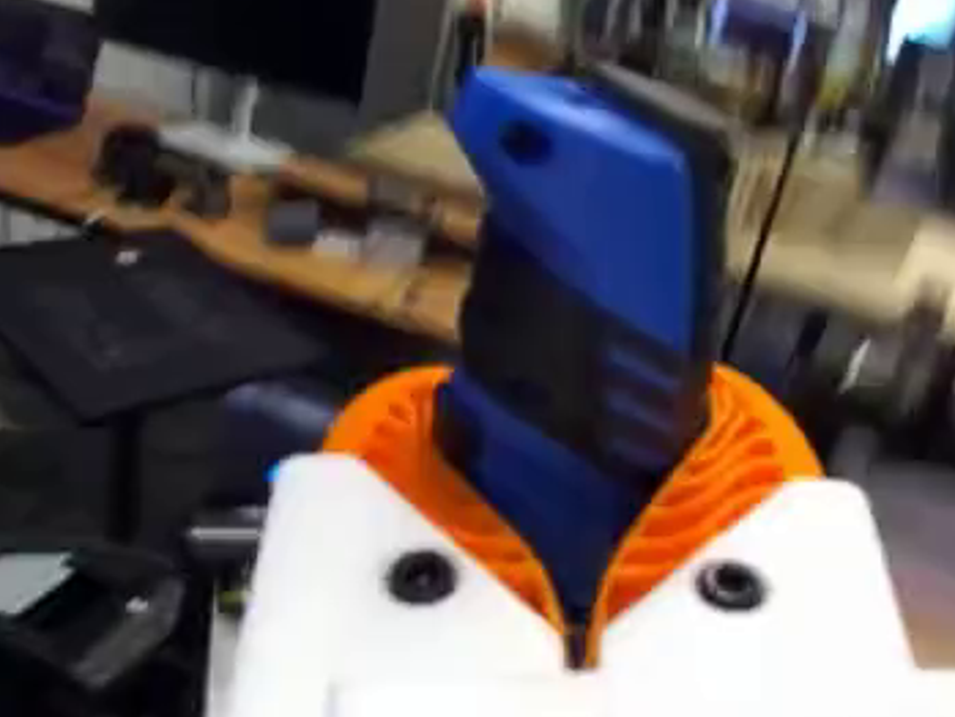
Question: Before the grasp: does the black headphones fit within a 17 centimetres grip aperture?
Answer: Yes

